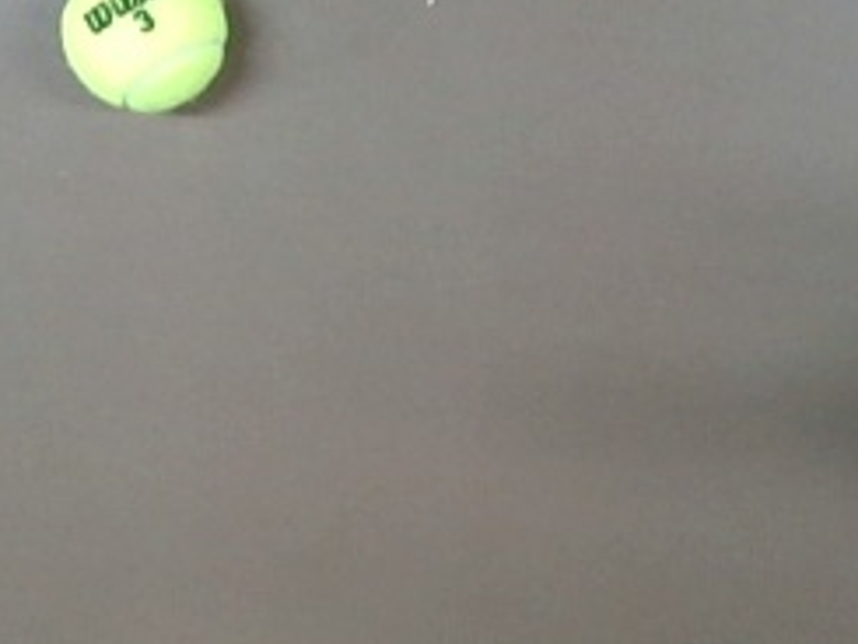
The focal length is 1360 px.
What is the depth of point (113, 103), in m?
0.576
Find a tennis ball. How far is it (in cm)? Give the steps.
Location: (141, 19)
Endpoints: (64, 31), (225, 31)
Apparent size = 225 - 64 = 161 px
Actual size ≈ 6.6 cm
Depth = focal length * actual size / apparent size = 1360 * 6.6 / 161 = 55.8 cm
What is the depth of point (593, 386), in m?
0.622
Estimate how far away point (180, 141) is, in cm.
61.5
